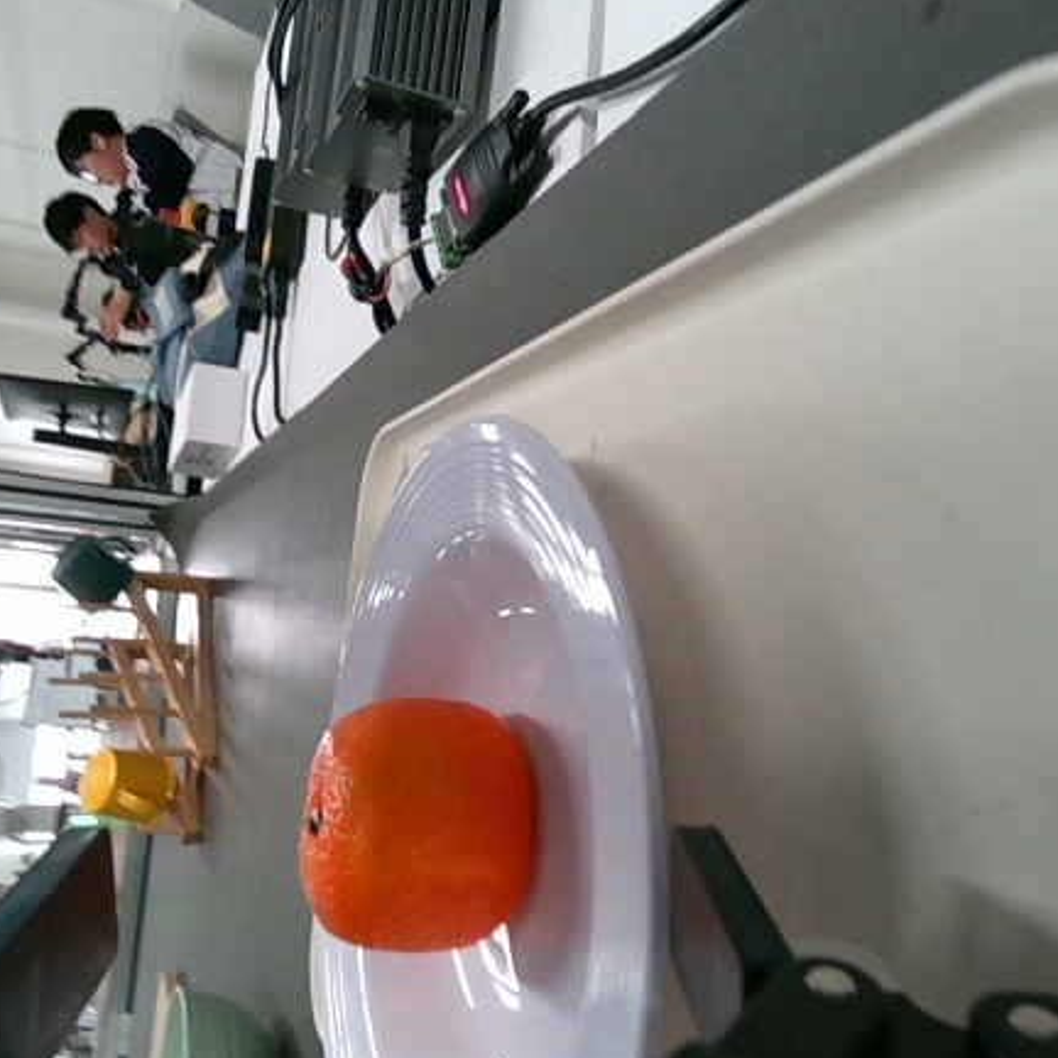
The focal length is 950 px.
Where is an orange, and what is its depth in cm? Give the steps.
Location: (417, 821)
Opposite edges: (417, 699), (417, 949)
Apparent size = 949 - 699 = 250 px
Actual size ≈ 6.6 cm
Depth = focal length × actual size / apparent size = 950 × 6.6 / 250 = 25.1 cm
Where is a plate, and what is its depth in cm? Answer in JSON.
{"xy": [488, 601], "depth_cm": 30.3}
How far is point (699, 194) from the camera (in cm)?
23.9
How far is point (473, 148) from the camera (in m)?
0.381
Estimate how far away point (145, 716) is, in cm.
98.4
